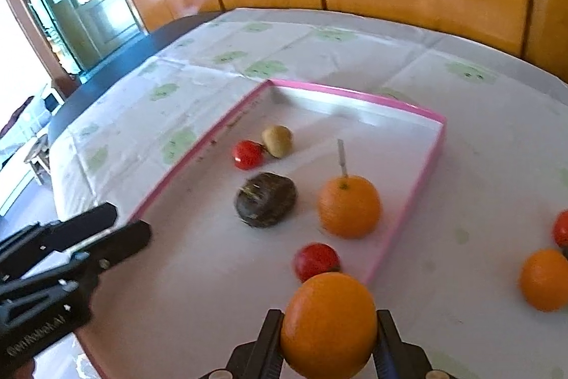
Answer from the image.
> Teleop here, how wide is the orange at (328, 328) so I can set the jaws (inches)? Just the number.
1.3
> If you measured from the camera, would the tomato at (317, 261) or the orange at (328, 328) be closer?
orange
